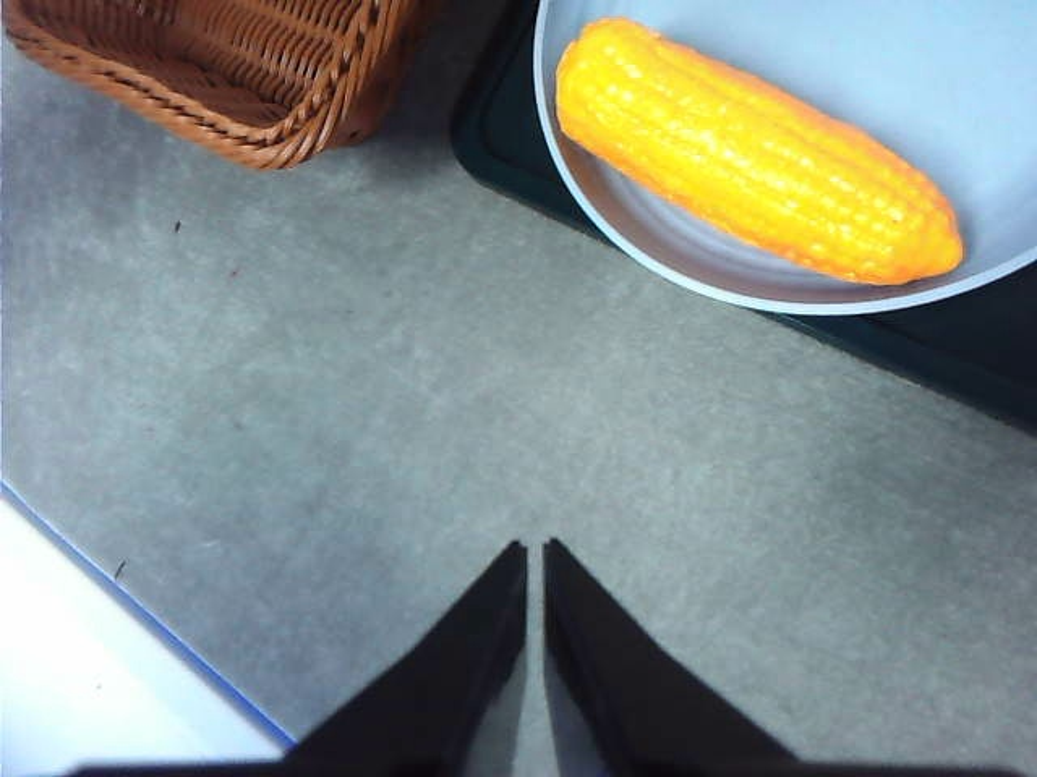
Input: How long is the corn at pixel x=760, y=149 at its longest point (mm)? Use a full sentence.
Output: At its longest, the corn at pixel x=760, y=149 measures roughly 135 mm.
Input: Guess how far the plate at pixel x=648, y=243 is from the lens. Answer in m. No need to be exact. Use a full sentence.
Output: The plate at pixel x=648, y=243 has a depth from the camera of 0.24 m.
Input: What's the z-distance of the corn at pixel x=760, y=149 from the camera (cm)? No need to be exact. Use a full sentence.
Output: From where the picture was taken, the corn at pixel x=760, y=149 is about 21 cm away.
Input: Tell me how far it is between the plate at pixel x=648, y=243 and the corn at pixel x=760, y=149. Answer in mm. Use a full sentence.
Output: The plate at pixel x=648, y=243 and the corn at pixel x=760, y=149 are 46 mm apart.
